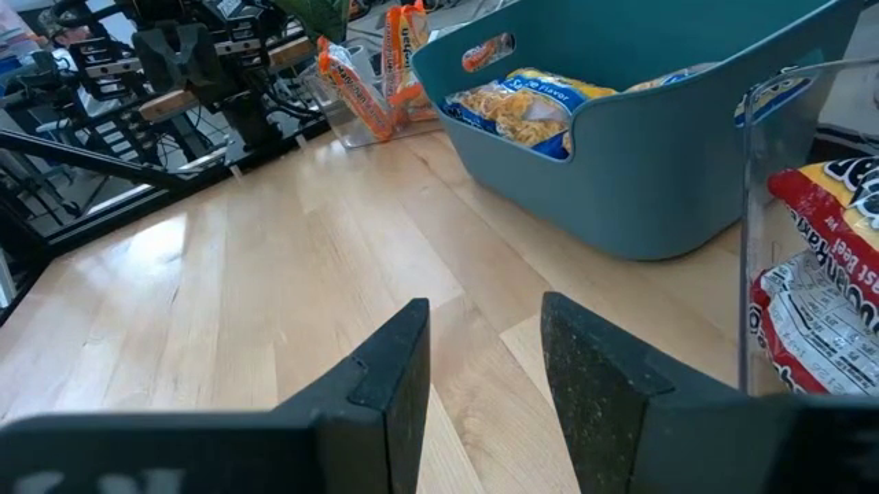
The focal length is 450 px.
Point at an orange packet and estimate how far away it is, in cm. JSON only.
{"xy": [359, 93], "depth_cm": 55.5}
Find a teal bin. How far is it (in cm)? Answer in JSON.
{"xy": [642, 192], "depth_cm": 25.4}
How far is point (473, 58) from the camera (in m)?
0.426
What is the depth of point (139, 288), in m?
0.455
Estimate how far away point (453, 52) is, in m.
0.415
